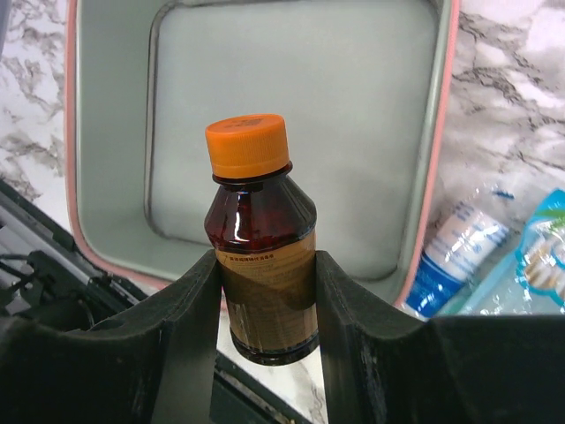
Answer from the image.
Q: How far into the scene is the white-and-blue small bottle at (459,256), counting from the camera? (Unit: inches)
A: 8.6
Q: From the camera's point of view, is the point at (213,104) or the point at (281,301) farther away?
A: point at (213,104)
Q: Estimate depth: the brown bottle at (263,239). (Unit: inches)
A: 4.7
Q: What's the distance from my viewpoint to the point at (356,371)? (Unit: inches)
A: 2.9
Q: Which one is closer to the lens, the point at (204,371) or the point at (492,90), in this image?
A: point at (204,371)
Q: Which object lies further away from the lens, the point at (212,103) or the point at (122,337)?
A: point at (212,103)
Q: how far away is the point at (281,301) from the white-and-blue small bottle at (459,256)
(Unit: inches)
A: 5.6
